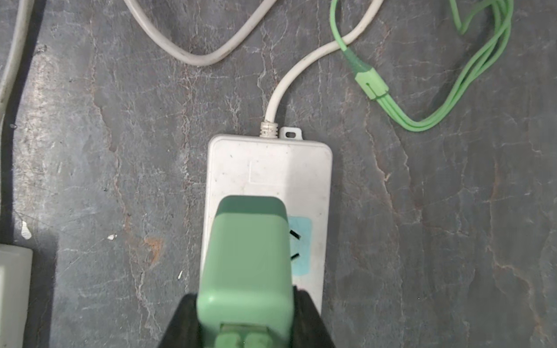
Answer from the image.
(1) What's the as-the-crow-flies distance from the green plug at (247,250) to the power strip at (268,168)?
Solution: About 9.8 centimeters, straight-line.
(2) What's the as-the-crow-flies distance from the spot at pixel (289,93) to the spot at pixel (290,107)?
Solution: About 1.0 centimeters, straight-line.
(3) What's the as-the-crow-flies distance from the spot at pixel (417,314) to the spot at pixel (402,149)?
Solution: About 12.1 centimeters, straight-line.
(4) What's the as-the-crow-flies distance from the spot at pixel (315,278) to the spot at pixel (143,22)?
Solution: About 18.3 centimeters, straight-line.
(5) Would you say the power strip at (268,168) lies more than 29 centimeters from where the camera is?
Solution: No.
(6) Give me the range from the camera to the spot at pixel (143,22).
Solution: 16.1 centimeters.
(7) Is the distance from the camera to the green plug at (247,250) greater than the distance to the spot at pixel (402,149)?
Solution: No.
